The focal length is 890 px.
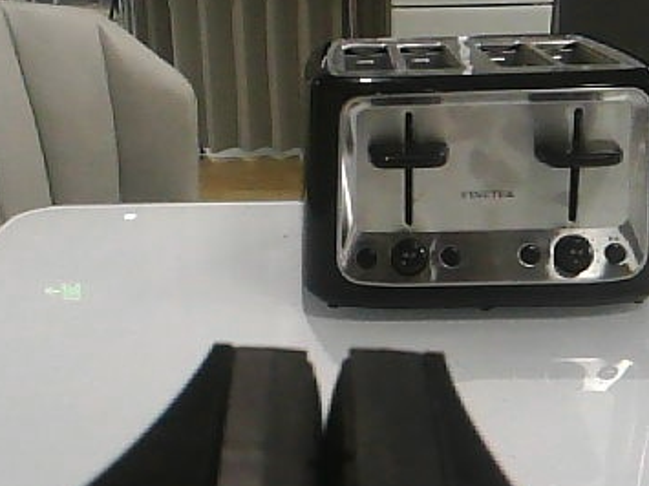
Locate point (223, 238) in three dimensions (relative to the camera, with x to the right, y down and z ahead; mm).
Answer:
(-95, -4, 844)

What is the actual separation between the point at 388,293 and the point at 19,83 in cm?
114.7

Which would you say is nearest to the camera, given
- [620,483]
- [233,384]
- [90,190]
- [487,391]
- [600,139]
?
[233,384]

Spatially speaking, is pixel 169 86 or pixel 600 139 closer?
pixel 600 139

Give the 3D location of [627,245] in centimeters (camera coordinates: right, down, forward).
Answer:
(21.4, 0.2, 63.2)

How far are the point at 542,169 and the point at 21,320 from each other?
39.6 centimetres

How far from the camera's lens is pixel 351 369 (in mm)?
110

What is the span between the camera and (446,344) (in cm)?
61.2

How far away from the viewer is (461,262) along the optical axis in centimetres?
63.6

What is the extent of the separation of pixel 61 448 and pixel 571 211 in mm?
369

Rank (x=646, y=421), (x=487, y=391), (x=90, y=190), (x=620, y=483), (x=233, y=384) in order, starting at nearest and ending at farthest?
(x=233, y=384) < (x=620, y=483) < (x=646, y=421) < (x=487, y=391) < (x=90, y=190)

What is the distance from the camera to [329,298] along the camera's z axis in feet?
2.160

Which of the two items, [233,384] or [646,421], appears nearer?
[233,384]

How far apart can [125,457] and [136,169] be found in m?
1.664

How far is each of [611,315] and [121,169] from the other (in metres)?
1.227

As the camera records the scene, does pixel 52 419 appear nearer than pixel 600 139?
Yes

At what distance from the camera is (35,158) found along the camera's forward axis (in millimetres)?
1602

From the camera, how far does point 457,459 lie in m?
0.093

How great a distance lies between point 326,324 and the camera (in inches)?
25.59

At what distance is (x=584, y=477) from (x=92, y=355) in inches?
12.98

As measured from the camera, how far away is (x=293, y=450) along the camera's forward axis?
0.095 m

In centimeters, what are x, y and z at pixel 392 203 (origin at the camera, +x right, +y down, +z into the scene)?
(4.8, -2.8, 63.4)

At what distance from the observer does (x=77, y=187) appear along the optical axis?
1.661m
